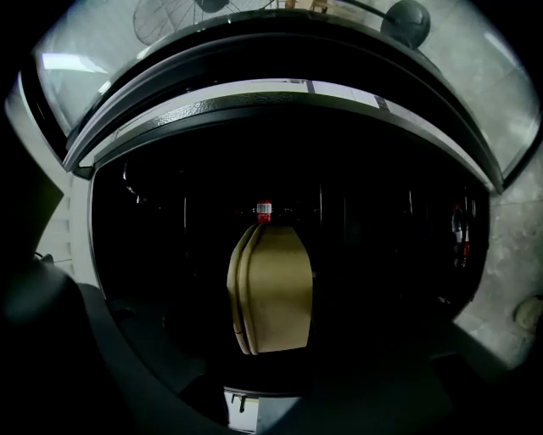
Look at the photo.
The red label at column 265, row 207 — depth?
Approximately 289 millimeters.
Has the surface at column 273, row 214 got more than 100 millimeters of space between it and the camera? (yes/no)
Yes.
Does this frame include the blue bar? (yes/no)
No.
